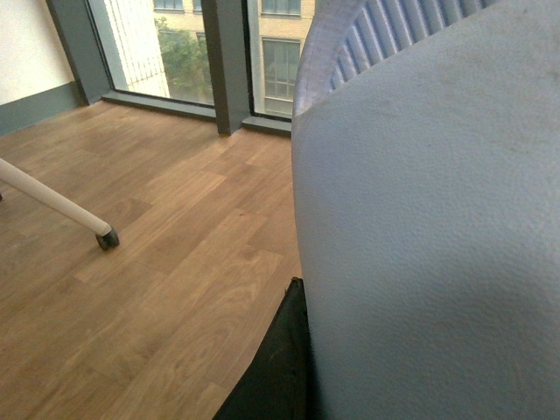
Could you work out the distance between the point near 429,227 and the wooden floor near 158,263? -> My estimate is 83.0 centimetres.
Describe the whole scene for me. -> A large, pale blue-white object with a smooth surface and a ribbed part near the top fills the right side of the view, very close to the camera. Behind it is a wood-look floor, with a pale leg ending in a dark foot at the left. At the back, tall windows with dark frames look out on a building and some greenery.
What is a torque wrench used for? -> It is used to tighten a bolt or nut to a set torque.
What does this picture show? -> It shows a close-up of a pale, smooth object with a ribbed section, in a room with a wood-look floor and tall windows.
